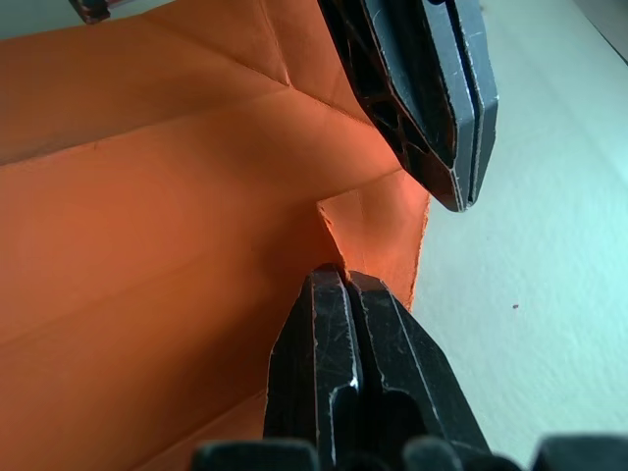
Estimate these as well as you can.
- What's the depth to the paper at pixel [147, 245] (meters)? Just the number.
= 0.099
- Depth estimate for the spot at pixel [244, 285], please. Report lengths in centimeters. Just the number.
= 9.9
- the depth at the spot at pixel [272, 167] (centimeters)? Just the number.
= 11.5
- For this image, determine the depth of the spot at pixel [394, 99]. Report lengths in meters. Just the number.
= 0.089
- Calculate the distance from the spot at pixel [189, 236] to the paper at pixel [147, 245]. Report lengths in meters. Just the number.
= 0.011
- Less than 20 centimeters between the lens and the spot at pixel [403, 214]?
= yep
